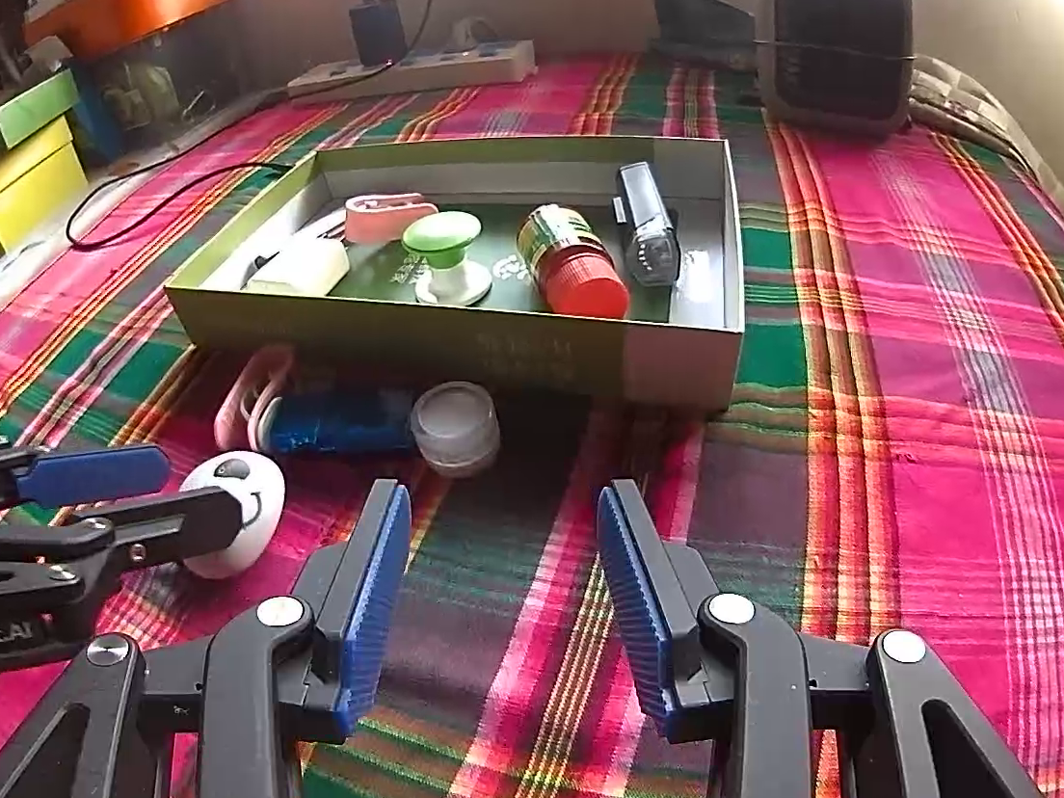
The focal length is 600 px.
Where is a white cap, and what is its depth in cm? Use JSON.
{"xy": [456, 430], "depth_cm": 18.1}
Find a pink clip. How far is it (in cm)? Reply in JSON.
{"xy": [376, 216], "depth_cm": 27.9}
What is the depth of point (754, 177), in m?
0.314
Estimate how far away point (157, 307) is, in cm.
30.0
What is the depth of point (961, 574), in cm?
12.7
